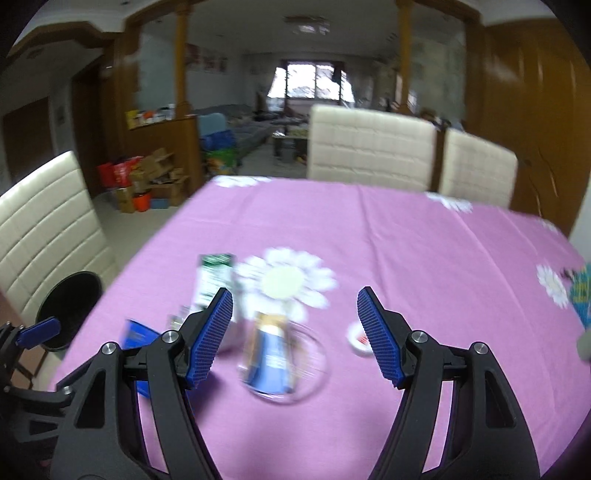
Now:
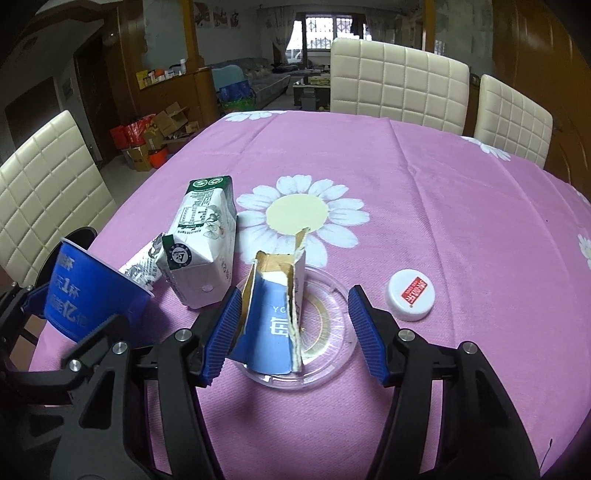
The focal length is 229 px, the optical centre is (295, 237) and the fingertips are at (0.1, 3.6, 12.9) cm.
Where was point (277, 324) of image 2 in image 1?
[273, 360]
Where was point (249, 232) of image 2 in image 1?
[247, 296]
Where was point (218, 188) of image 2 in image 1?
[226, 265]
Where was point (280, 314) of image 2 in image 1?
[275, 354]
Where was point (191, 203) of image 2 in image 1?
[206, 277]
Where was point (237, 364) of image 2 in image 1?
[245, 387]
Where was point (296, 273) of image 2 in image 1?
[285, 327]
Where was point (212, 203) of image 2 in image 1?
[224, 278]
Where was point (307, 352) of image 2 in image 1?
[294, 378]
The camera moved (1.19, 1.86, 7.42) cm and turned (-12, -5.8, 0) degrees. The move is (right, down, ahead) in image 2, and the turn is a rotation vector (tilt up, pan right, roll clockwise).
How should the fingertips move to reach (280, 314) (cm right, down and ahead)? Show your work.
Match in image 1: (275, 354)
Lens distortion: noticeable, but triangulation still works here
With the camera's turn undone = (275, 354) rotated by (12, 5.8, 0) degrees = (299, 298)
Disparity in x = 299 - 280 = 19 px
Pixels from centre = 299 - 295 = 4 px
Depth = (focal length * move right - pixels from centre * move ahead) / disparity = (229 * 1.19 - 4 * 7.42) / 19 = (272.51 - 29.68) / 19 = 242.83 / 19 = 12.8 cm
Right of the camera ~ -0.9 cm
Down from the camera ~ 4.5 cm
From the fingertips = (right, down, depth) - fingertips = (-0.9, 4.5, 12.8) - (0.1, 3.6, 12.9) = (-1.0, 0.9, -0.1) cm
Between the fingers? yes
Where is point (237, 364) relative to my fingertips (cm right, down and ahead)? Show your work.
Match in image 1: (245, 387)
Lens distortion: too large to triangulate
Estimated depth ~ 12.5 cm
Right of the camera ~ -3.7 cm
Down from the camera ~ 8.0 cm
From the fingertips = (right, down, depth) - fingertips = (-3.7, 8.0, 12.5) - (0.1, 3.6, 12.9) = (-3.8, 4.4, -0.4) cm
Between the fingers? no
